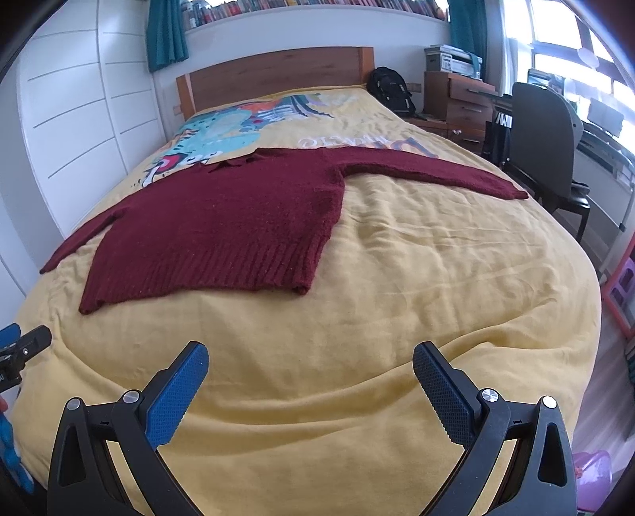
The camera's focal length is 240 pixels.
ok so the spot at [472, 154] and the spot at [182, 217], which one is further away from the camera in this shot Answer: spot at [472, 154]
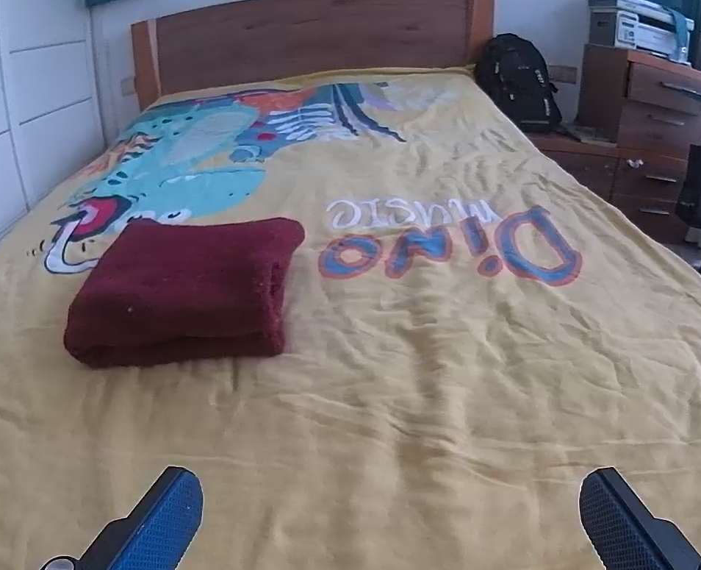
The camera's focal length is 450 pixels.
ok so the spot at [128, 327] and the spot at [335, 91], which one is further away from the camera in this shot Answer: spot at [335, 91]
